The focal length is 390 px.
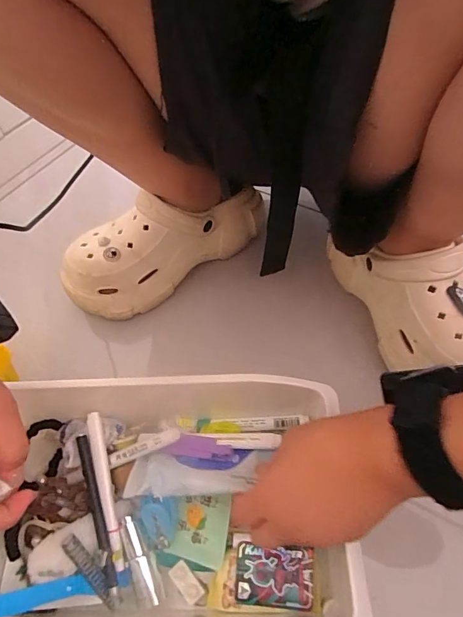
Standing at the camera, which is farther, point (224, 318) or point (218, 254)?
point (224, 318)

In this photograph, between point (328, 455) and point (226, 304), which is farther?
point (226, 304)

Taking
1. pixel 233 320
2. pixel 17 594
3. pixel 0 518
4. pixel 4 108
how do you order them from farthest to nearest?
pixel 4 108, pixel 233 320, pixel 17 594, pixel 0 518

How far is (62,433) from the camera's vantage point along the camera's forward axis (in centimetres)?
35.6

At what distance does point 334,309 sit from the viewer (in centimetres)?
48.9

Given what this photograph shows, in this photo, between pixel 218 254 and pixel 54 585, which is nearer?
pixel 54 585

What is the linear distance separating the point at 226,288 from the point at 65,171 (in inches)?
14.21

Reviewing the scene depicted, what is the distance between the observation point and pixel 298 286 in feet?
1.716

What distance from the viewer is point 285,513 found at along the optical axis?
0.232 m

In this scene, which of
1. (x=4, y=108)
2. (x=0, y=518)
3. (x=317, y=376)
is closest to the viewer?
(x=0, y=518)

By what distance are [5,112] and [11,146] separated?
0.047 metres

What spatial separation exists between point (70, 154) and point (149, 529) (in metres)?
0.604

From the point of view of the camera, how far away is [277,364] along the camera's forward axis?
50.5 centimetres

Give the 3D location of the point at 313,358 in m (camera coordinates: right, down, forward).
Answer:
(0.101, 0.062, 0.484)

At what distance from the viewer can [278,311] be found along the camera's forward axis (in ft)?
1.728

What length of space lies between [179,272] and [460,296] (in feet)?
0.975

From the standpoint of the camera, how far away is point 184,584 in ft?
1.010

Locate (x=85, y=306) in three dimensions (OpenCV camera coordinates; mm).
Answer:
(-165, -2, 448)

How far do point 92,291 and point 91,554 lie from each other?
255mm

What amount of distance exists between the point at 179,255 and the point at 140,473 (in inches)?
9.79

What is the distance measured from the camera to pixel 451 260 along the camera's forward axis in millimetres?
365

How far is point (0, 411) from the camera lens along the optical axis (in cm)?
25.0

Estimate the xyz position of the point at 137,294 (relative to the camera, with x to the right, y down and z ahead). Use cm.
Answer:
(-10.8, -1.5, 45.6)
